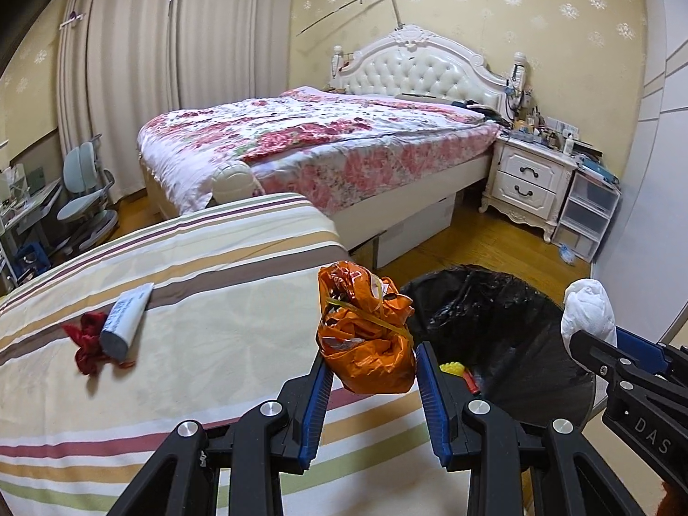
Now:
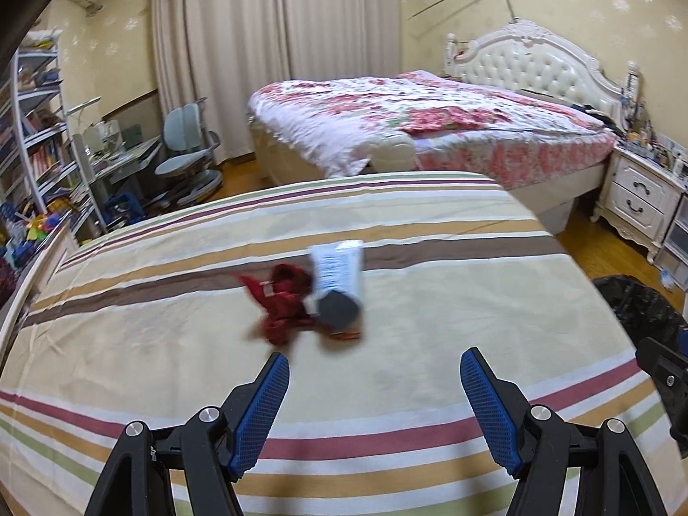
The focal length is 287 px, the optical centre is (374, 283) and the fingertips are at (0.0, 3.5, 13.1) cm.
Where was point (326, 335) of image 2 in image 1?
[116, 365]
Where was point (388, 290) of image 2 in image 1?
[161, 323]
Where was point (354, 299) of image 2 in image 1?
[118, 336]
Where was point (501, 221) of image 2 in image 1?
[284, 240]
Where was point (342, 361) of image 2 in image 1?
[122, 384]
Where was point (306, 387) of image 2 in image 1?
[101, 405]
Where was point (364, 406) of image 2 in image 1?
[129, 416]
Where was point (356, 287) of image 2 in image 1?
[126, 326]
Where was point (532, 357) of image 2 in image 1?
[257, 373]
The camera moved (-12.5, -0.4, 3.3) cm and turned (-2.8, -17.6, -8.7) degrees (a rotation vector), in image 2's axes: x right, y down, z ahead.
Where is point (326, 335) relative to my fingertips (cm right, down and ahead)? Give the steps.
Same point in image 1: (116, 365)
Lens distortion: too large to triangulate
Depth ≈ 17.5 cm
Right of the camera = (x - centre x) × depth / focal length = (326 - 374) × 17.5 / 287 = -2.9 cm
Down from the camera = (y - centre y) × depth / focal length = (335 - 283) × 17.5 / 287 = 3.2 cm
From the fingertips = (right, down, depth) - fingertips = (-2.9, 3.2, 17.5) - (0.0, 3.5, 13.1) = (-2.9, -0.3, 4.4) cm
Is that point where the fingertips would close? no
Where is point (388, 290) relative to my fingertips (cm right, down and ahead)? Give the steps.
Same point in image 1: (161, 323)
Lens distortion: too large to triangulate
Depth ≈ 20.1 cm
Right of the camera = (x - centre x) × depth / focal length = (388 - 374) × 20.1 / 287 = 1.0 cm
Down from the camera = (y - centre y) × depth / focal length = (290 - 283) × 20.1 / 287 = 0.5 cm
From the fingertips = (right, down, depth) - fingertips = (1.0, 0.5, 20.1) - (0.0, 3.5, 13.1) = (1.0, -3.0, 7.0) cm
Is that point where the fingertips would close? no
